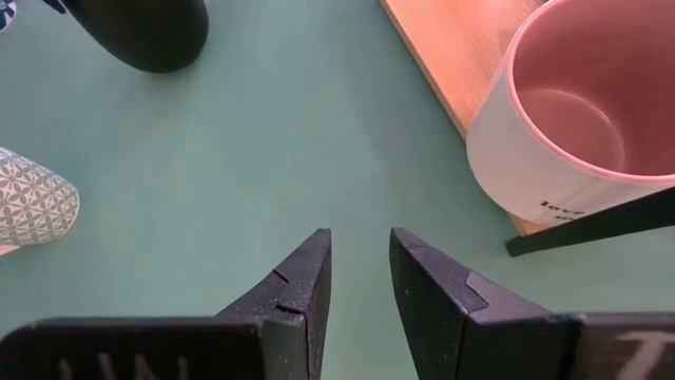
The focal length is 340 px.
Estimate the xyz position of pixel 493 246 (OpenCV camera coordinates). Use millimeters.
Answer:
(122, 44, 264)

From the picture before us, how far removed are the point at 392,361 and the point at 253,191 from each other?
0.18 metres

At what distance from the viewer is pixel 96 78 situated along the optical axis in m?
0.38

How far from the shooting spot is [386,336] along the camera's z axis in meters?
0.26

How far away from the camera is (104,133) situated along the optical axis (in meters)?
0.36

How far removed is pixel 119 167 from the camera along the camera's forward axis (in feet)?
1.13

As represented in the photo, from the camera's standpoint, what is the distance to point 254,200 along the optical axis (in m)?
0.31

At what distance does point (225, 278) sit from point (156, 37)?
0.723 feet

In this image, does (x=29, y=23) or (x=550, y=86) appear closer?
(x=550, y=86)

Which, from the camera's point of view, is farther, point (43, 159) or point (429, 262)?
point (43, 159)

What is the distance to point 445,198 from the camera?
11.06 inches

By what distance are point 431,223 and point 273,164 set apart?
149 mm

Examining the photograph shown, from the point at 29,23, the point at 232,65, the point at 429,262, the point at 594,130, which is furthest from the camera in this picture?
the point at 29,23

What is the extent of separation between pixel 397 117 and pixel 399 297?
0.773 ft

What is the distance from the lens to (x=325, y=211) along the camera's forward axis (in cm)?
29.5

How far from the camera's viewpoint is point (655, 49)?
166mm

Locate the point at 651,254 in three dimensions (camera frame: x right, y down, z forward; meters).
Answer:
(0.227, 0.047, 0.244)

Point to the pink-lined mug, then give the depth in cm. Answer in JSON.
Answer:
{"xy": [575, 116], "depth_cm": 21.7}
